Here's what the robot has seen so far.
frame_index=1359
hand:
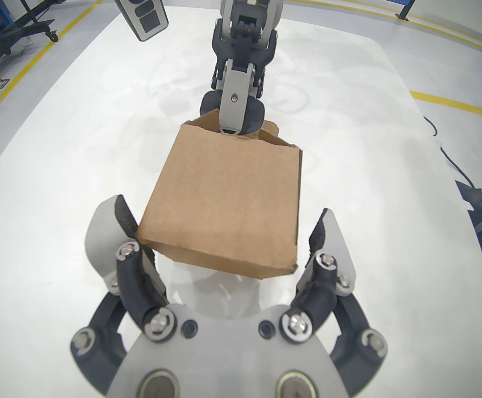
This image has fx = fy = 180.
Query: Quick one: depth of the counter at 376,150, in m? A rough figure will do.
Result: about 0.23 m
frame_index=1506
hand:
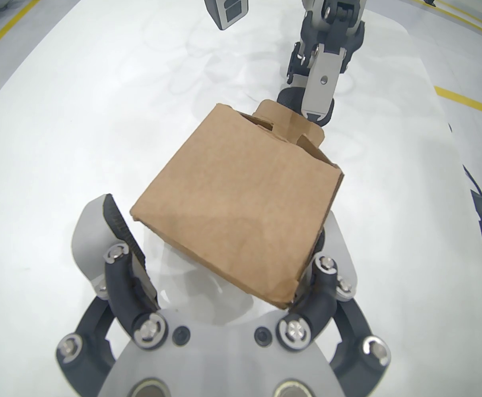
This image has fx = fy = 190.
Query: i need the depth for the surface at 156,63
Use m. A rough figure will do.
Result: about 0.22 m
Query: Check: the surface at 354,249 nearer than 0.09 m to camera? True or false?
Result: false
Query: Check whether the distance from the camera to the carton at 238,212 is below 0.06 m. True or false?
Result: false
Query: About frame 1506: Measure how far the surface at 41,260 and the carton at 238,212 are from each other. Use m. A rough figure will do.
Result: about 0.17 m
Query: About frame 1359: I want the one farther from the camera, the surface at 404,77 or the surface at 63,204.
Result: the surface at 404,77
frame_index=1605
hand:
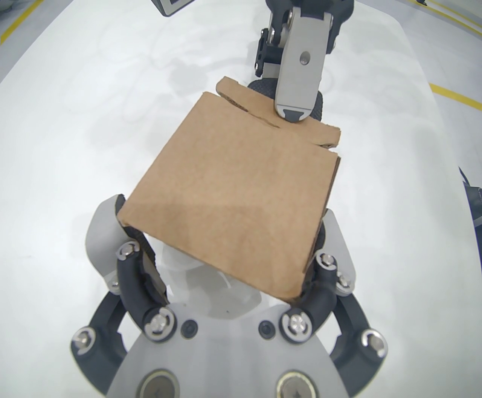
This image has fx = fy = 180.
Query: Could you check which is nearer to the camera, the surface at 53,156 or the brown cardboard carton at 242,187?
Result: the brown cardboard carton at 242,187
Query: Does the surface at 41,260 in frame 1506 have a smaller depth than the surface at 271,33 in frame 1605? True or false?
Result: false
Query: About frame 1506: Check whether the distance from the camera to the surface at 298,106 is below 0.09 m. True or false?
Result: false
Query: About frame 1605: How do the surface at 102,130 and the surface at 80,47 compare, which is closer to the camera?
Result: the surface at 102,130
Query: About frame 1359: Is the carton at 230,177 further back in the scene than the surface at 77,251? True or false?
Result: false
